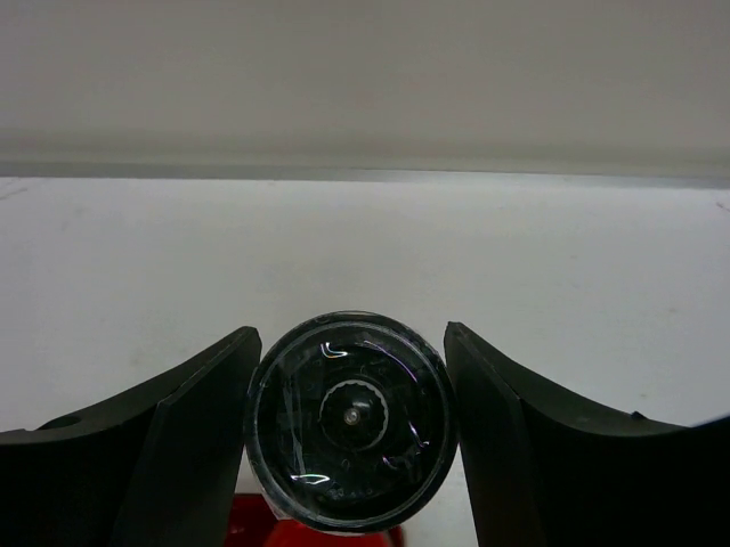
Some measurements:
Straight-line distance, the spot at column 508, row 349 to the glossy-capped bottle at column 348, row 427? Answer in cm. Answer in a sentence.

The spot at column 508, row 349 and the glossy-capped bottle at column 348, row 427 are 30.0 cm apart.

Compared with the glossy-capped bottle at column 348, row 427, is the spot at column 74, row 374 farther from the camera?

yes

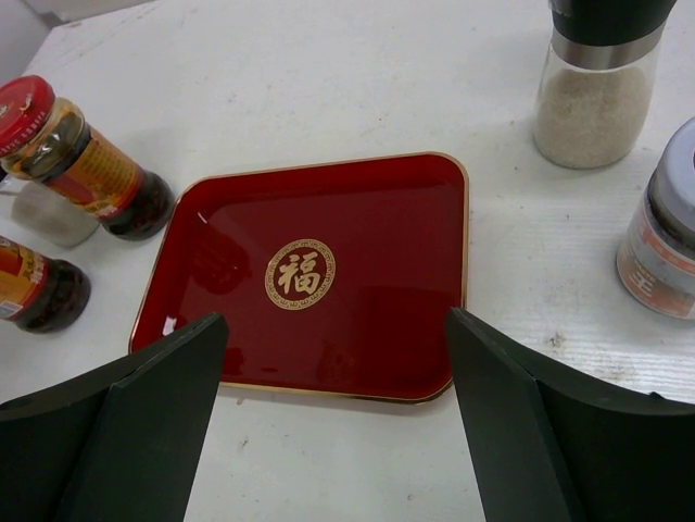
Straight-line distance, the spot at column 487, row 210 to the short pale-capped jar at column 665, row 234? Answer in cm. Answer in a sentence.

The spot at column 487, row 210 and the short pale-capped jar at column 665, row 234 are 11.9 cm apart.

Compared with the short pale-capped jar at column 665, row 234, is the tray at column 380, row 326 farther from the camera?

yes

